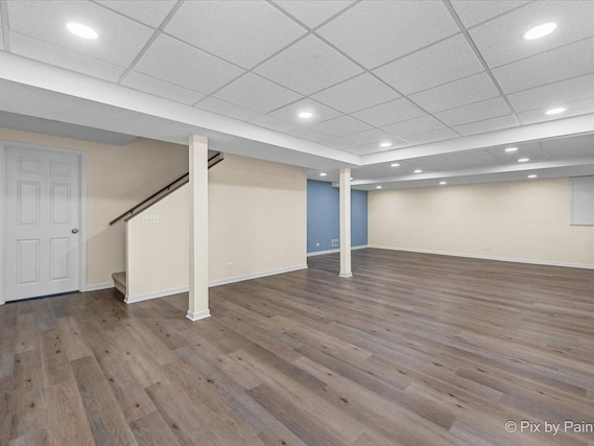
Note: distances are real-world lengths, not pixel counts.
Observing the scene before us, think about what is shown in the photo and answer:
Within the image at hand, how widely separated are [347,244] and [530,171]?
481 centimetres

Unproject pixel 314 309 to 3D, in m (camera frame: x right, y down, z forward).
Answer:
(0.25, 1.25, 4.01)

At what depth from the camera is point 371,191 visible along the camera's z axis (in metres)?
11.8

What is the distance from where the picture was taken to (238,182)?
5.72m

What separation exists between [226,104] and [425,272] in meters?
5.94

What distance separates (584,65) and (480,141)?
2156 millimetres

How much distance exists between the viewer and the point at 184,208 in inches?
186

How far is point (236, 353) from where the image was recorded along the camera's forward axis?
107 inches

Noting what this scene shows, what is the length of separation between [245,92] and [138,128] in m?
1.52

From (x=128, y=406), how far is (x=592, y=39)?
4.21 m

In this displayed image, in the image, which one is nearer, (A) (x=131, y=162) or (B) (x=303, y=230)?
(A) (x=131, y=162)

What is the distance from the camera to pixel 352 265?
7.68m

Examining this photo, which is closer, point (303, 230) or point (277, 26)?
point (277, 26)

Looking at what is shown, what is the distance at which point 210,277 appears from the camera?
17.3 feet

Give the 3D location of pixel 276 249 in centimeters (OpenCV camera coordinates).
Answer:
(-50, 61, 651)

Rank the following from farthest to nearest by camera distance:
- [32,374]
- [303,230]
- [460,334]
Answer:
[303,230]
[460,334]
[32,374]

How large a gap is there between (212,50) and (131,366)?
275 cm

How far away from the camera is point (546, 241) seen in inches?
313

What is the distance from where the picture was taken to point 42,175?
174 inches

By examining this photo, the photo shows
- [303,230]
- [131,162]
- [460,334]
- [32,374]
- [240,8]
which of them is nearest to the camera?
[240,8]

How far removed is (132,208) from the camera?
5.19 m

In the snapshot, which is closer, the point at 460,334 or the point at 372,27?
the point at 372,27

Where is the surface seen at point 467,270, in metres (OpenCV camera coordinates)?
(4.28, 1.19, 7.11)
